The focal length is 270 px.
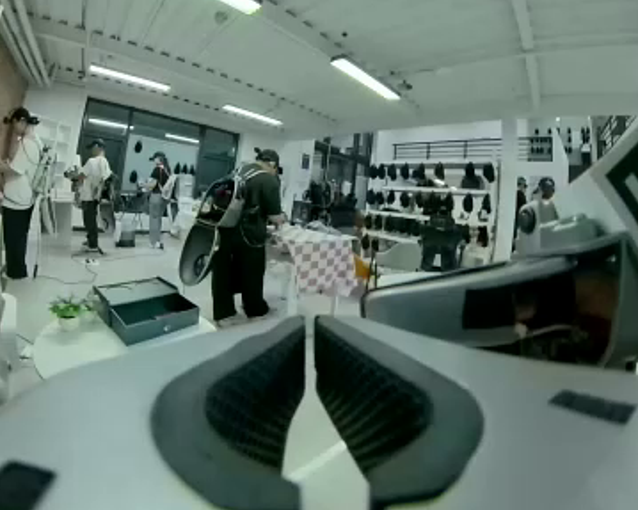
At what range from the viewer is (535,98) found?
8.426 ft

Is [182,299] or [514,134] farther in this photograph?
[514,134]

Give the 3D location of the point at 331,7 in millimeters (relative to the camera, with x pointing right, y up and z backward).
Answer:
(141, 2201, -1766)

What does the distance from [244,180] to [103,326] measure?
136.6cm

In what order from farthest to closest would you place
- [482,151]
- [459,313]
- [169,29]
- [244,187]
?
1. [482,151]
2. [169,29]
3. [244,187]
4. [459,313]

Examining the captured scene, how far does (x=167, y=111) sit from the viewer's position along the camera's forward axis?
423.6 centimetres

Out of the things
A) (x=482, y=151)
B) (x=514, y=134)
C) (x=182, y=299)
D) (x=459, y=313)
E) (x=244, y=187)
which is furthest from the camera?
(x=482, y=151)

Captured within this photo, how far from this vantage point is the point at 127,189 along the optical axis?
4.317 meters

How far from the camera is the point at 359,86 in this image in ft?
10.912

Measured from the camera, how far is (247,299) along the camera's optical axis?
2.172 m

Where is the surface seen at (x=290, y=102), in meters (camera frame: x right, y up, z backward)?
(-0.505, 2.717, -4.248)

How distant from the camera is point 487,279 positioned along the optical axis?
0.377 feet

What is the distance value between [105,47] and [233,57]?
5.653 ft

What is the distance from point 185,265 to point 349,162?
3798 millimetres

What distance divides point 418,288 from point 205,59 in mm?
4079

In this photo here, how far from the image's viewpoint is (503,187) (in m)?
3.352

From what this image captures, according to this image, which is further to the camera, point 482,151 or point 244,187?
point 482,151

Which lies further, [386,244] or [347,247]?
[386,244]

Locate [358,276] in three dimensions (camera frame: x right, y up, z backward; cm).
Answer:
(42.3, -23.7, -296.2)

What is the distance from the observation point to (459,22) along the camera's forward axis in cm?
171.8

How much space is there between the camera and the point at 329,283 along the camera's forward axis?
7.373 feet

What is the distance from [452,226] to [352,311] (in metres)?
1.572

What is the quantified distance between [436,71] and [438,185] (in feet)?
5.093
